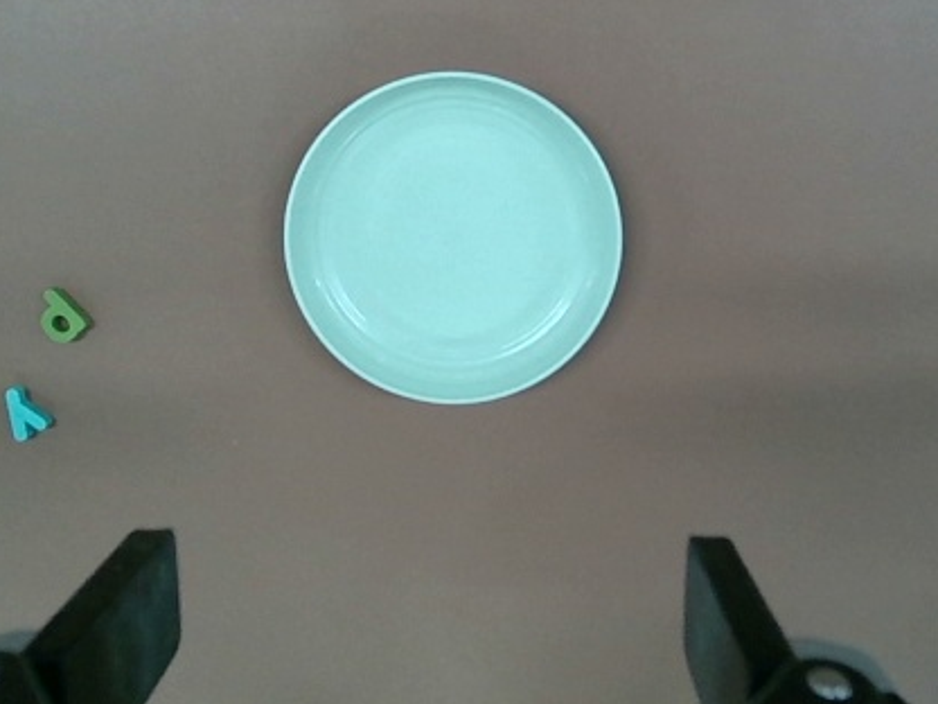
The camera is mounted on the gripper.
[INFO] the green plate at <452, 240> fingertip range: 37.1 centimeters.
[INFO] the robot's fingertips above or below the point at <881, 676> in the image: Above.
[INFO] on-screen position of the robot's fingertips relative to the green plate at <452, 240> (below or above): Below.
